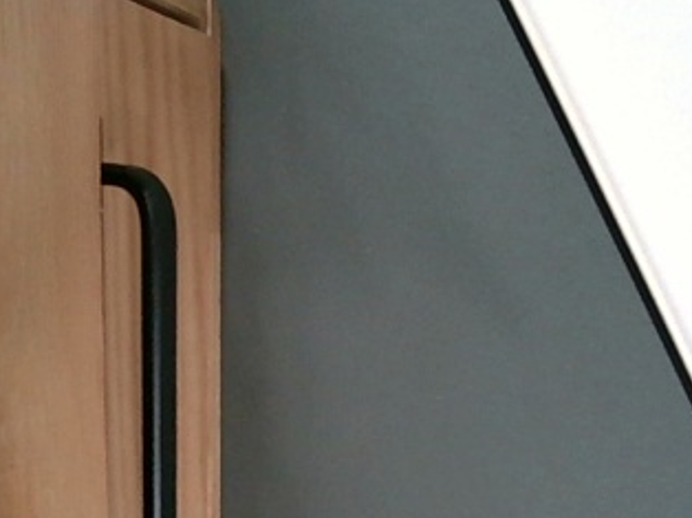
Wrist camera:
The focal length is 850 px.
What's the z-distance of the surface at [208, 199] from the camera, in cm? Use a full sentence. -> The surface at [208, 199] sits 37.4 cm from the camera.
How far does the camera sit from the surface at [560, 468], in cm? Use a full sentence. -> The surface at [560, 468] appears at a camera distance of 36.8 cm.
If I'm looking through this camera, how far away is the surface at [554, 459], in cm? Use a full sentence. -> Relative to the camera, the surface at [554, 459] sits at a depth of 36.8 cm.
